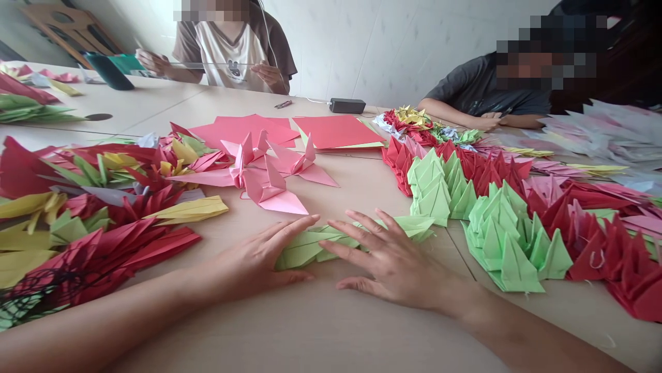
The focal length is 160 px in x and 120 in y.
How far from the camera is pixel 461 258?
0.259 metres

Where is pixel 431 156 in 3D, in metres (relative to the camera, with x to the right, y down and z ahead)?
(0.218, -0.084, 0.333)

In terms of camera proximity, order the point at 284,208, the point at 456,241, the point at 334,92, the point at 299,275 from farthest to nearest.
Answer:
the point at 334,92
the point at 456,241
the point at 284,208
the point at 299,275

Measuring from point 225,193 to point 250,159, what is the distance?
101 mm

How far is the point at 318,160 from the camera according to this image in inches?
16.06

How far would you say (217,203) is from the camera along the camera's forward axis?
10.50 inches

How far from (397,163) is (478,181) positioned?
17.0cm

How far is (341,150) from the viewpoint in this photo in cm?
44.2

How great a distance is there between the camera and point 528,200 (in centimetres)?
31.4

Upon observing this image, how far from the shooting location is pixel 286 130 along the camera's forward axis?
1.592 ft

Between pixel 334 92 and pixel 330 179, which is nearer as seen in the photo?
pixel 330 179

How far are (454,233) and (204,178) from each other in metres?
0.456

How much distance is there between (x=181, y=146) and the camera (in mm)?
326

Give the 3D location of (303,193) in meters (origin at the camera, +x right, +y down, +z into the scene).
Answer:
(-0.045, 0.016, 0.324)

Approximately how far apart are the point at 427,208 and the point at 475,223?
0.077 m

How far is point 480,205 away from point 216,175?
1.543ft

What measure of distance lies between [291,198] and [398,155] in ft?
0.950

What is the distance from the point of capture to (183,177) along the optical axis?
25.7cm

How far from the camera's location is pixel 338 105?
0.608 m

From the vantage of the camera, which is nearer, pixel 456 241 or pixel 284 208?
pixel 284 208

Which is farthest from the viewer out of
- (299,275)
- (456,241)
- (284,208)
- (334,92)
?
(334,92)

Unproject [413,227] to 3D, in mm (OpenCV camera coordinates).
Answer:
(133, 81, 247)
